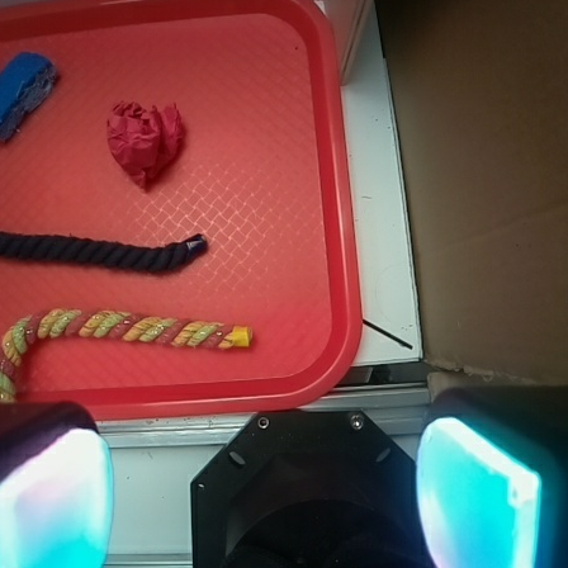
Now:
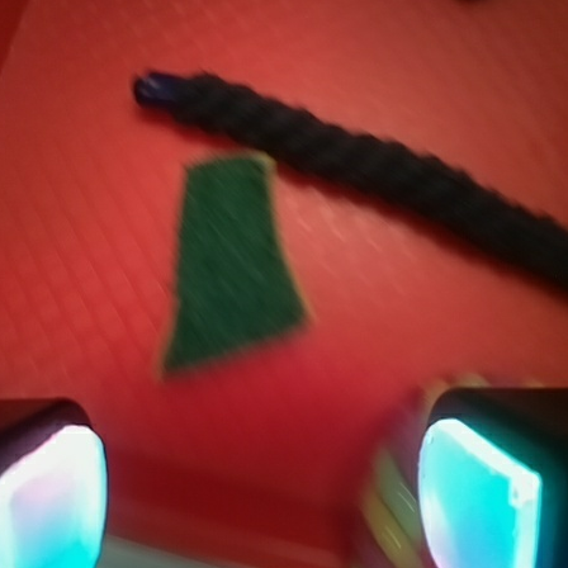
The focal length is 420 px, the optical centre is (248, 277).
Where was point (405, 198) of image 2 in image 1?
out of view
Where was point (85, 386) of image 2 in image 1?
out of view
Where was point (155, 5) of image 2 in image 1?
out of view
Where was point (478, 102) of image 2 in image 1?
[16, 191]
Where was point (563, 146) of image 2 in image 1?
[60, 194]
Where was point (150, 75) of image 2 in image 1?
out of view
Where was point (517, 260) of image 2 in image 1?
[40, 258]
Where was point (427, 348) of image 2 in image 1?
[20, 310]
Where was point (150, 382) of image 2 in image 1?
out of view
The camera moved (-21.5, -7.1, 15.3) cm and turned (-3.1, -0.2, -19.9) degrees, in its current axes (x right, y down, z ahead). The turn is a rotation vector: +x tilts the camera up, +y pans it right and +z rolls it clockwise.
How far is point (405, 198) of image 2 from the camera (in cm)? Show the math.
In image 1: out of view, so can't triangulate
Depth ~ 13.0 cm
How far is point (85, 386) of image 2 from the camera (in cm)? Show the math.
In image 1: out of view, so can't triangulate
Depth ~ 13.9 cm
